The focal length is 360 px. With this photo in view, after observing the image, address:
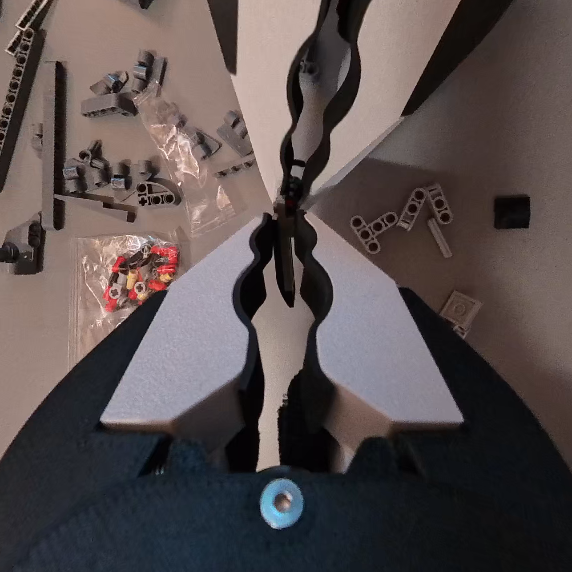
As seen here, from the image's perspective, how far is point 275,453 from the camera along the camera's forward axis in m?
0.22

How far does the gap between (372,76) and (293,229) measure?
0.200ft

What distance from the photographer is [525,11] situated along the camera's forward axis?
181 millimetres

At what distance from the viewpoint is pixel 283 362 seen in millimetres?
214

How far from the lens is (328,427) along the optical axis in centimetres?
7.7

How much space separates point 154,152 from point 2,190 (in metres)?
0.10

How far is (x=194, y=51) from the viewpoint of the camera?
0.20 m

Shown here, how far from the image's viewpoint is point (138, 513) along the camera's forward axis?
5.1 centimetres

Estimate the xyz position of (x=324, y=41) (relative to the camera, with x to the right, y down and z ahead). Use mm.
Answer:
(22, -141, 194)

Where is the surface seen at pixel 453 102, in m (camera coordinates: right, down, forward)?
(0.092, -0.102, 0.190)

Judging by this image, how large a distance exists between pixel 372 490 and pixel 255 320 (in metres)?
0.16

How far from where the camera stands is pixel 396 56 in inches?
4.17

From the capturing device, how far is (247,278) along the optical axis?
9.9 centimetres

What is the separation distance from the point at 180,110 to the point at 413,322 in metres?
0.19

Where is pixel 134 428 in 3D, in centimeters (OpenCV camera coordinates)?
(-2.7, 2.5, 6.5)

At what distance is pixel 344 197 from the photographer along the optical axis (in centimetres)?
20.1
